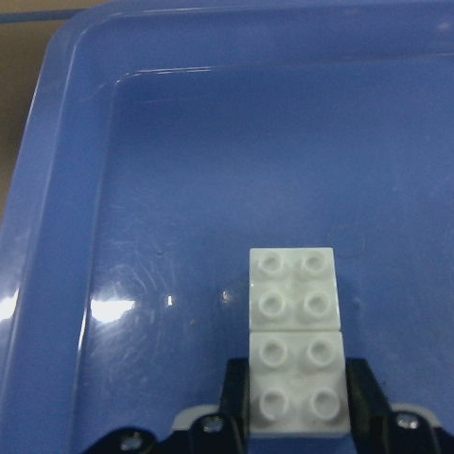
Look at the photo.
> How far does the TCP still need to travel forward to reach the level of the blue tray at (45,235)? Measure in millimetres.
12 mm
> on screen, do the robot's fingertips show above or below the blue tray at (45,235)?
below
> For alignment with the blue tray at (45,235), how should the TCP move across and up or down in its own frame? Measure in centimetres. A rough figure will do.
left: 10 cm, up: 5 cm
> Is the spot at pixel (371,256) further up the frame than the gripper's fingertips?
yes
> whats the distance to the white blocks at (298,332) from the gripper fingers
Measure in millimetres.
25 mm
